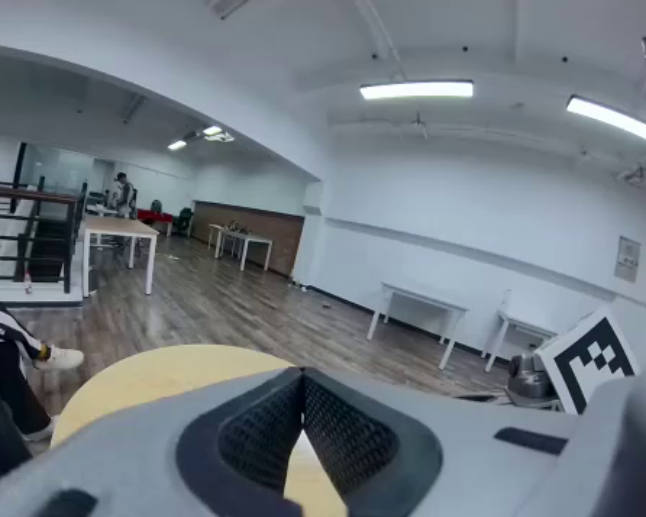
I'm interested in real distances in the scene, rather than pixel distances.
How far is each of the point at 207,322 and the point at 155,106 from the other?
533.9cm

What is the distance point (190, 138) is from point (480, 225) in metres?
6.344

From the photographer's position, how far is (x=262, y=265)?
5.159m

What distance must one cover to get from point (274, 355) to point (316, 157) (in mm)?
3397

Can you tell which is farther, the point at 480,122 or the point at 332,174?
the point at 332,174

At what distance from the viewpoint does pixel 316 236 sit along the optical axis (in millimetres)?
4231

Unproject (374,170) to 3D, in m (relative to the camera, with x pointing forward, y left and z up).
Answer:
(3.747, -0.934, 1.575)

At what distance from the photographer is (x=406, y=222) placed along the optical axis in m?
3.475

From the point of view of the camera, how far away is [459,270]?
3.097 metres

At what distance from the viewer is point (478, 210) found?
2.938 metres

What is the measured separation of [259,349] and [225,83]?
3048mm

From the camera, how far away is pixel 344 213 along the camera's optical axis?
13.164ft

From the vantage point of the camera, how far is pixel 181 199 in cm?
634.5

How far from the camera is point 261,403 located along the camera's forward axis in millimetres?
72

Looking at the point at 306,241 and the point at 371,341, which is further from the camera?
the point at 306,241

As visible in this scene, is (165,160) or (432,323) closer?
(432,323)

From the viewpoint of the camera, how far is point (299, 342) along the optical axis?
2.206 meters

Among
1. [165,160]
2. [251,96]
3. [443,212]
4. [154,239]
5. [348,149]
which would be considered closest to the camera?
[154,239]

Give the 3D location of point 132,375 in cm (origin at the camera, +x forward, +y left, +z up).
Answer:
(34.2, 41.3, -26.2)

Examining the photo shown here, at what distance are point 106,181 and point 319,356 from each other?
684.0 centimetres

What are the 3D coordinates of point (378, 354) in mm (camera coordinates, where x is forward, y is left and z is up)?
(2388, -655, -1097)

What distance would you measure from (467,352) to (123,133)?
933.4 cm

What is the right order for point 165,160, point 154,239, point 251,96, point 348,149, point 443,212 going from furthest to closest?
1. point 165,160
2. point 348,149
3. point 443,212
4. point 251,96
5. point 154,239
